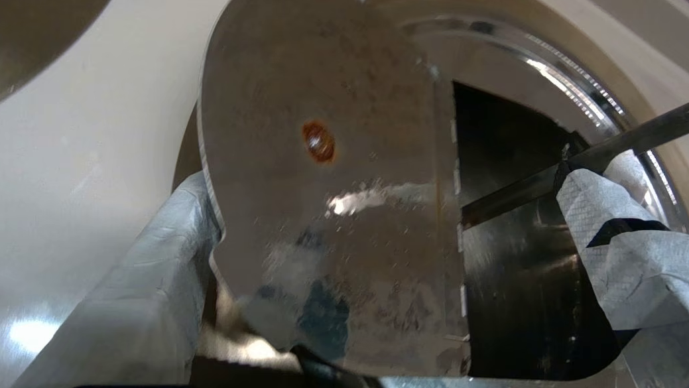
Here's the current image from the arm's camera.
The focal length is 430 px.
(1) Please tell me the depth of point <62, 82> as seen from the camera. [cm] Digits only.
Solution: 14.0
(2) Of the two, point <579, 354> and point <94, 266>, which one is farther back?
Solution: point <579, 354>
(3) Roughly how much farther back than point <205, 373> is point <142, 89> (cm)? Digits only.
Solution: 2.3
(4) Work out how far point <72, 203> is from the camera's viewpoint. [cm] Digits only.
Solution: 13.1
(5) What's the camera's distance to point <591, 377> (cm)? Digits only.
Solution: 17.5
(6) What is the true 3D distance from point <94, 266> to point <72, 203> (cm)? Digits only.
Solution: 2.0
